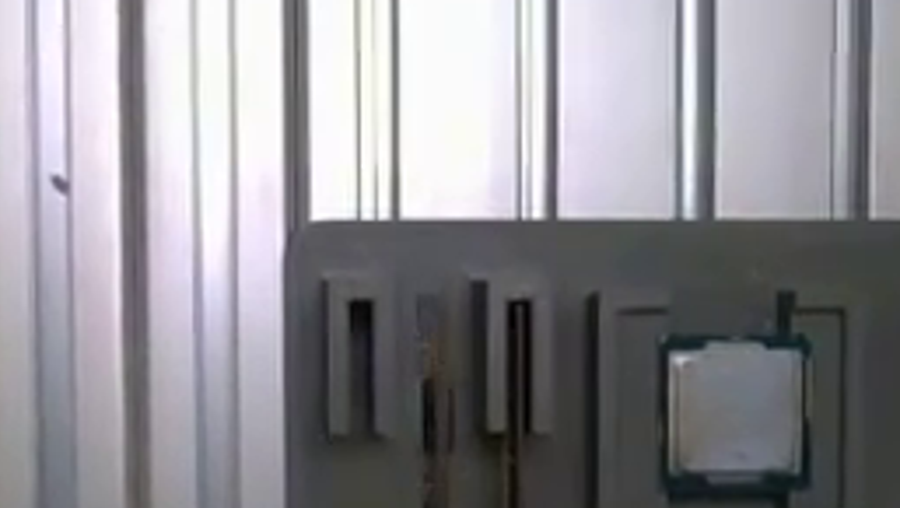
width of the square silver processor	3.4cm
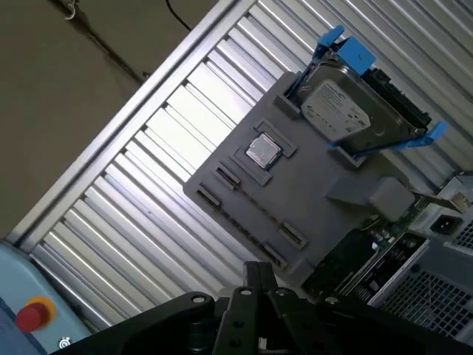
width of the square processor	3.6cm
